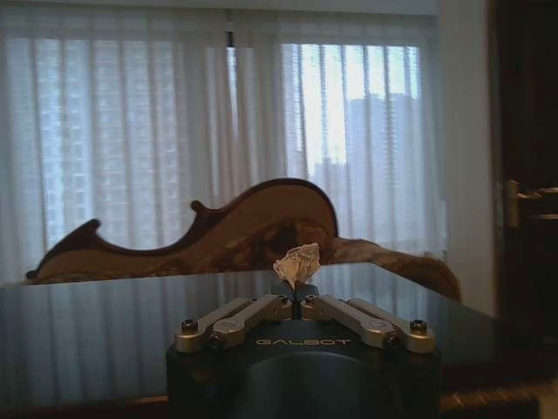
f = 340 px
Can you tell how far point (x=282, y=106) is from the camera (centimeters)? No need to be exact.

About 261 cm

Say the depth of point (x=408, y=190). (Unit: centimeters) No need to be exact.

About 272 cm

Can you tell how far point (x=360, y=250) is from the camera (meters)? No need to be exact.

About 1.50 m

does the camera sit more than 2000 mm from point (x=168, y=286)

Nope

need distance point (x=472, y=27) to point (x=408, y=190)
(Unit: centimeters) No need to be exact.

About 120 cm

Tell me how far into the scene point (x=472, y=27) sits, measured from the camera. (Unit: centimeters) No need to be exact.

About 187 cm

